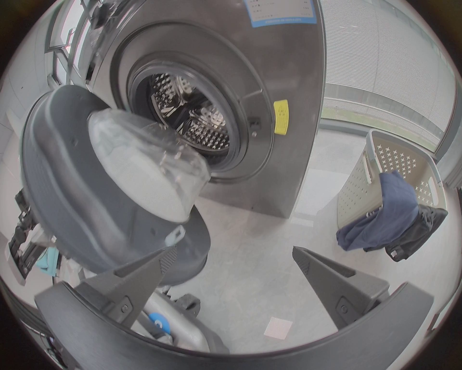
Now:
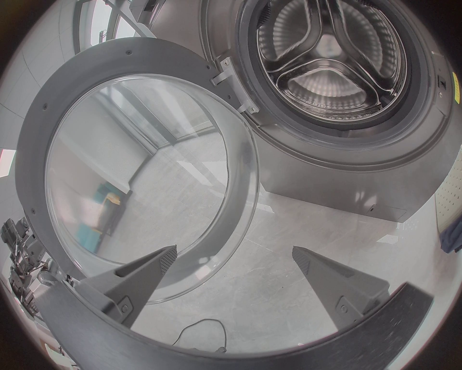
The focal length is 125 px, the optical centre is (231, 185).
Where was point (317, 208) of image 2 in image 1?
[221, 205]
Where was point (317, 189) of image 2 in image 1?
[212, 193]
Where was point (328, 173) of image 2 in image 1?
[208, 184]
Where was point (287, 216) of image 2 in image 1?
[201, 211]
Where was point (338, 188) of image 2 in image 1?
[221, 193]
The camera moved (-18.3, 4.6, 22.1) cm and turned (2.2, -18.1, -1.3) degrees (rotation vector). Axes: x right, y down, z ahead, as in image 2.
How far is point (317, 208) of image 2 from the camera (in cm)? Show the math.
Same point in image 1: (221, 205)
Lens distortion: too large to triangulate
Depth by eye ≈ 43.0 cm
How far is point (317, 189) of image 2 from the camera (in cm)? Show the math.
Same point in image 1: (212, 193)
Lens distortion: too large to triangulate
Depth by eye ≈ 35.4 cm
